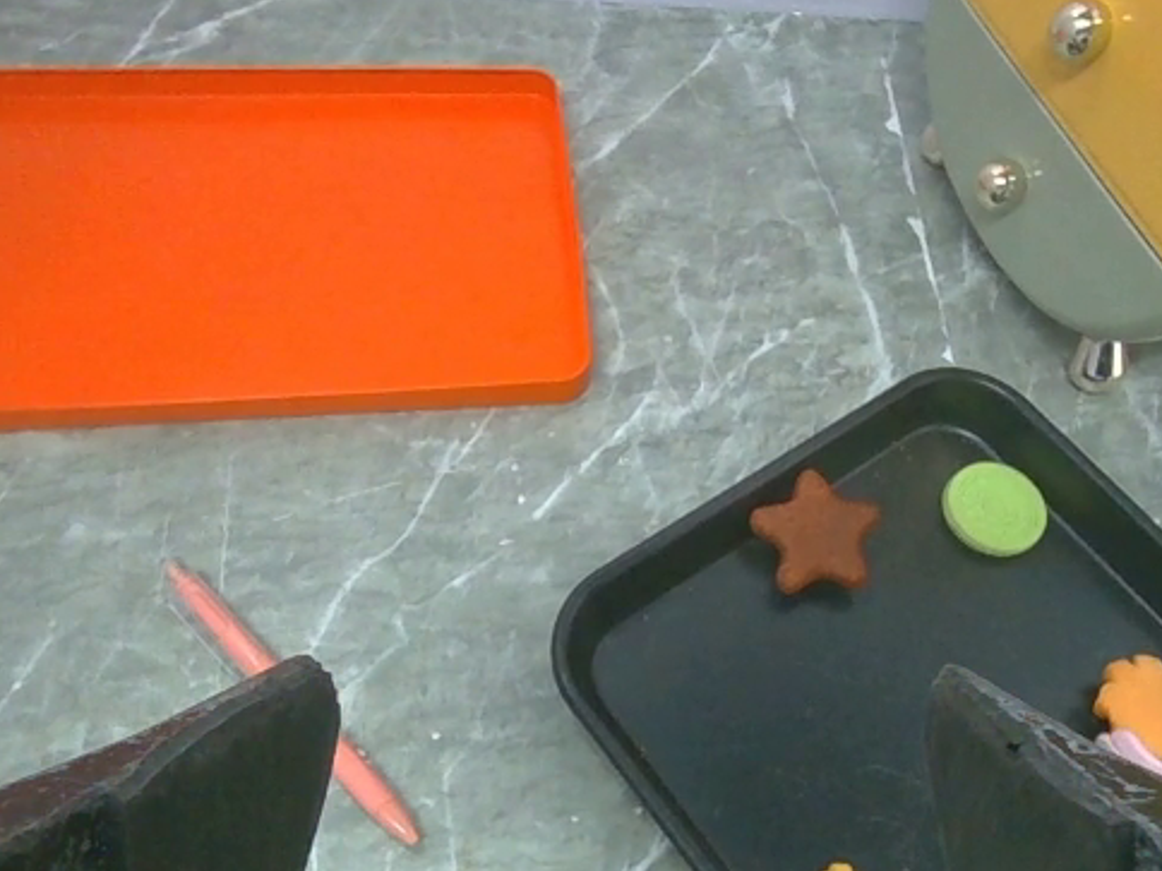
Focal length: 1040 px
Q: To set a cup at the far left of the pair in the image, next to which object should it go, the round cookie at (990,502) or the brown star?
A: the brown star
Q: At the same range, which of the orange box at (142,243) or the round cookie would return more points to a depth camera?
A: the orange box
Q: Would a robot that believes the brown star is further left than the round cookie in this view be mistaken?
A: no
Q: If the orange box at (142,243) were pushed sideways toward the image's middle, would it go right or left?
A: right
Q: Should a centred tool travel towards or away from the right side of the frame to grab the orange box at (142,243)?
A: away from
